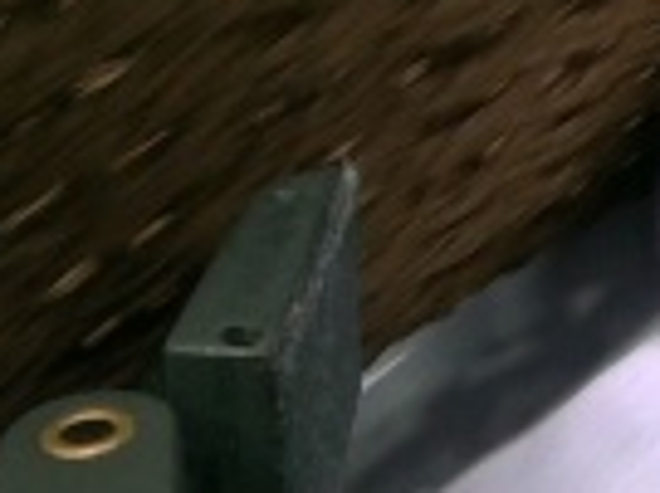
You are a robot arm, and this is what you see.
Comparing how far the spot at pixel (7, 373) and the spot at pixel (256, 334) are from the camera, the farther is the spot at pixel (7, 373).
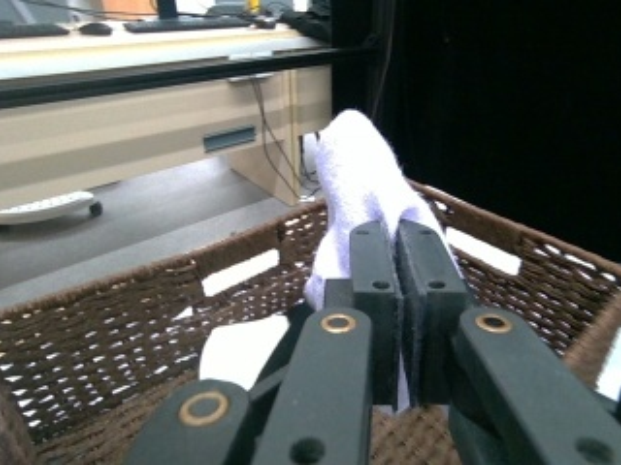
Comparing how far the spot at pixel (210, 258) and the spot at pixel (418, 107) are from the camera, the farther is the spot at pixel (418, 107).
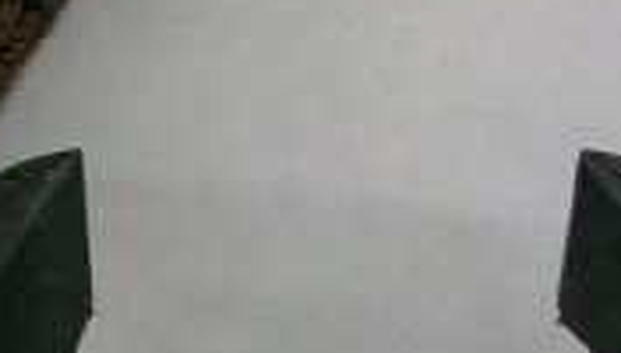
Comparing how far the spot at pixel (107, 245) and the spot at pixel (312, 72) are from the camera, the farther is the spot at pixel (312, 72).
